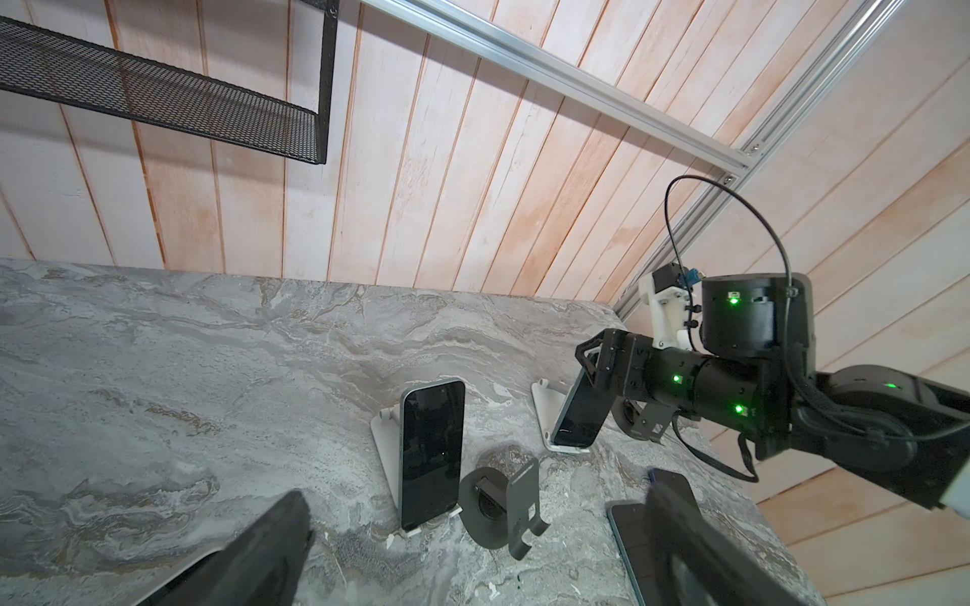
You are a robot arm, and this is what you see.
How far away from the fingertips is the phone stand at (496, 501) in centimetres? 34.2
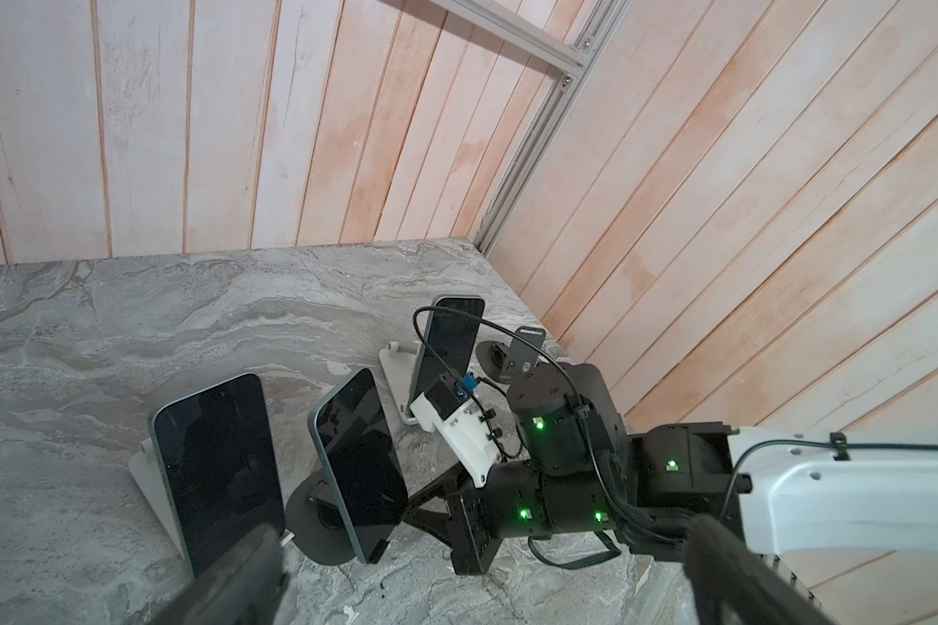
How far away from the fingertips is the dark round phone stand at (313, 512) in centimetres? 35.3
